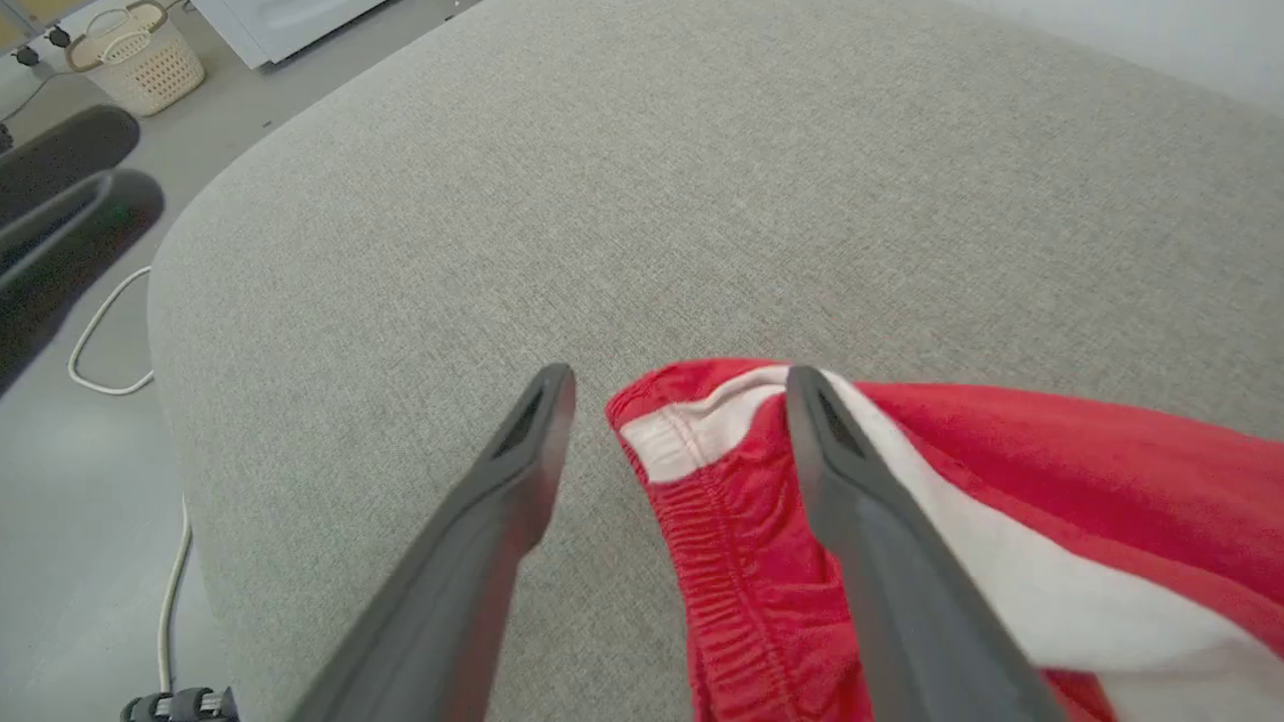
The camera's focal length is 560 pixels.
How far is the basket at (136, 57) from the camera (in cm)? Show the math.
Real size: about 21.9 cm
Opposite edges: (97, 85), (177, 30)
Size in the image = sqrt((177 - 97)^2 + (85 - 30)^2) = 97 px
Depth = focal length * real size / size in the image = 560 * 21.9 / 97 = 126.4 cm
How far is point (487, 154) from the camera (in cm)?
30.2
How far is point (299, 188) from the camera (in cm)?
34.5
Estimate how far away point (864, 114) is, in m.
0.26
